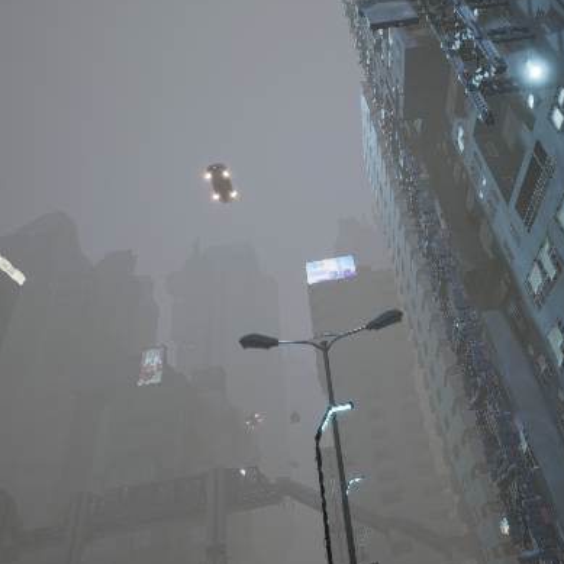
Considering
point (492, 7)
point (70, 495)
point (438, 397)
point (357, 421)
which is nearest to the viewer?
point (492, 7)

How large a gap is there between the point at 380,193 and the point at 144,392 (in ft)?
172

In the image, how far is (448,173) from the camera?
109 feet

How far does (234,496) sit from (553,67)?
5948cm

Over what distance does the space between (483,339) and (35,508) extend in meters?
86.1

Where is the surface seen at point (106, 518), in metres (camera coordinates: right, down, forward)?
(-20.41, 28.07, 64.59)

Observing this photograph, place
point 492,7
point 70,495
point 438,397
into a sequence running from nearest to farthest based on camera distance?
point 492,7, point 438,397, point 70,495

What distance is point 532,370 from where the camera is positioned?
2465 centimetres

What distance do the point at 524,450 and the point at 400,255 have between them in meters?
41.1

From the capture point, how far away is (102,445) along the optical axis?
8590cm

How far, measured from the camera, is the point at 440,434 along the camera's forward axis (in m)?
58.4

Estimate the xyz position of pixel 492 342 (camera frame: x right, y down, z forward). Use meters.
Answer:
(12.44, 3.47, 26.23)

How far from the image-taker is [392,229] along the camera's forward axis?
220ft

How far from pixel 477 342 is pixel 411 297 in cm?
3494

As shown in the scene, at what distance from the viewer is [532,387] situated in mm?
24323

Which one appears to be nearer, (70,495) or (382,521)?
(382,521)

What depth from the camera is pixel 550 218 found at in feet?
62.7

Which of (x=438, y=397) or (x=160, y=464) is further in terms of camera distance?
(x=160, y=464)

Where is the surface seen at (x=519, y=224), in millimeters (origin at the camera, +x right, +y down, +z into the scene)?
(12492, -3050, 22455)

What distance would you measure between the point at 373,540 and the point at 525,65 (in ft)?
215

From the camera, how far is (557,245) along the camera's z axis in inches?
748

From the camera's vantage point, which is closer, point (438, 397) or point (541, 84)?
point (541, 84)

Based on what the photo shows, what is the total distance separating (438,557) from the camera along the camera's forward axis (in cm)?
6406
